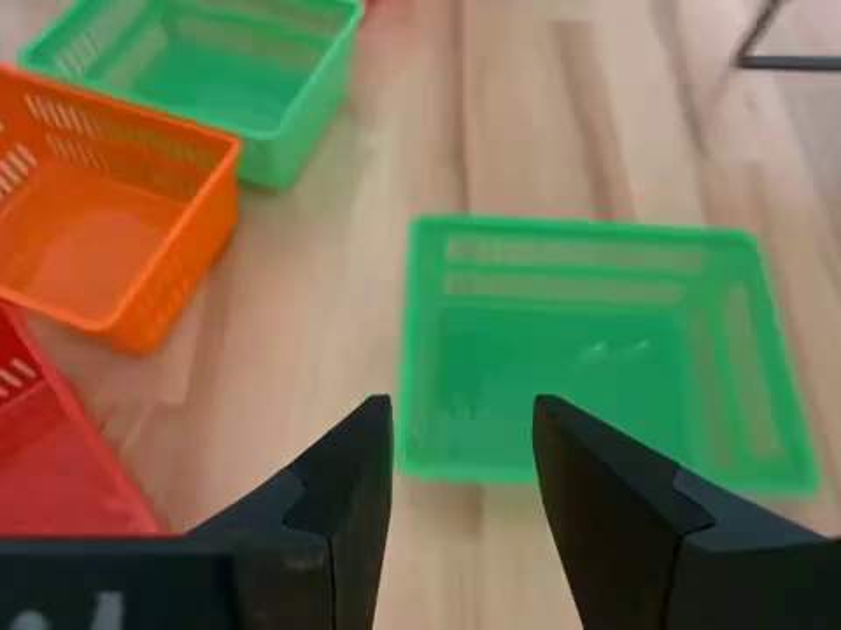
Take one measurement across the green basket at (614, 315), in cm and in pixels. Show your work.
True size ≈ 14.7 cm
Edge pixels: (403, 345), (790, 365)
Size in pixels = √((790 - 403)² + (365 - 345)²) = 388 px
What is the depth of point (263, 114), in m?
0.343
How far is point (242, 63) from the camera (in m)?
0.358
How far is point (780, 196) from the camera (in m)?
0.323
